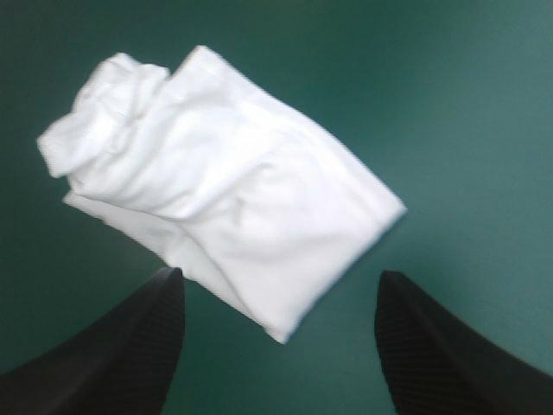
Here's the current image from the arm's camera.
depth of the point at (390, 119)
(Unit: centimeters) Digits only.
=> 30.9
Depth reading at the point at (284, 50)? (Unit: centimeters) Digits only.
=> 34.3
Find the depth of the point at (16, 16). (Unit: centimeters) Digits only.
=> 44.6
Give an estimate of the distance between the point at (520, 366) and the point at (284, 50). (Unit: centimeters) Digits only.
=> 30.5
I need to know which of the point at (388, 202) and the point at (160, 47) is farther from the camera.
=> point at (160, 47)
